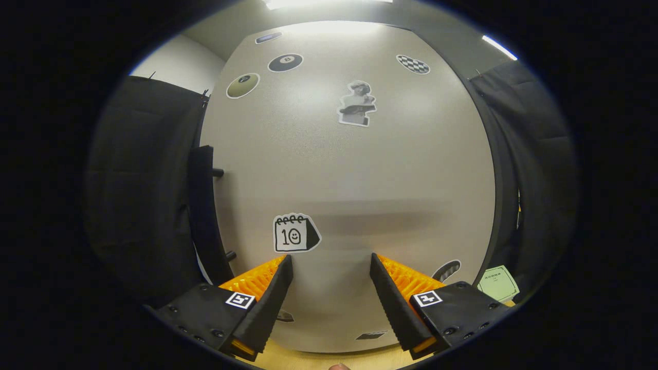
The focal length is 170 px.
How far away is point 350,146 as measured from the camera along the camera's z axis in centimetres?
13.6

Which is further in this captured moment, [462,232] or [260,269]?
[462,232]

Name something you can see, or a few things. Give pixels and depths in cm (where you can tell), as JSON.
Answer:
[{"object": "door", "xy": [349, 174], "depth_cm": 13.7}, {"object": "pale green card", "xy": [496, 282]}]

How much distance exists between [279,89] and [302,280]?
22.2cm

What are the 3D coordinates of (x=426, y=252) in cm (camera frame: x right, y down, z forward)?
(10.4, 7.7, 14.1)

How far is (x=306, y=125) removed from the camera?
0.441 ft

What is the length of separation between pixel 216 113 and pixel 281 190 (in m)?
0.133

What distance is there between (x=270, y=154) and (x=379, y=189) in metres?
0.102

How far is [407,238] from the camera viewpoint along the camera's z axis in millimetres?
140

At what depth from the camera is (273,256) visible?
0.451 feet

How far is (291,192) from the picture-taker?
0.445ft

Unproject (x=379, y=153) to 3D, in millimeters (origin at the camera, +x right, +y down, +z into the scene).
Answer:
(43, -35, 137)

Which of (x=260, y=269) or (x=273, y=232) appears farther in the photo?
(x=273, y=232)

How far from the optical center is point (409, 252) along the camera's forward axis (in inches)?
5.53

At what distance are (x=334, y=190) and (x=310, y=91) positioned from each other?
113 mm

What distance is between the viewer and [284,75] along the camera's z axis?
13.4 cm

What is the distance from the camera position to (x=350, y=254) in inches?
5.48
